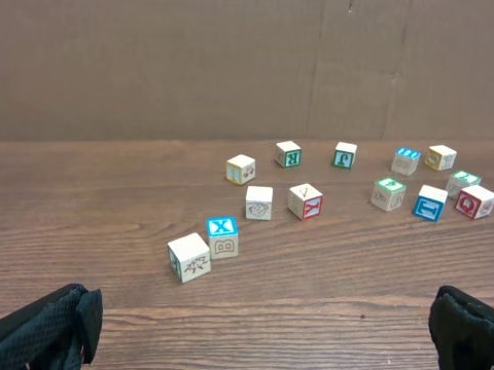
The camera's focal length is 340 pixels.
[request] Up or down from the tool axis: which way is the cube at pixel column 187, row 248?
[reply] down
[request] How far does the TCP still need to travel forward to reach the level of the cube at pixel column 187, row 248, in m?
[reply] 0.19 meters
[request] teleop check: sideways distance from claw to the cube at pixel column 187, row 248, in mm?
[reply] 62 millimeters left
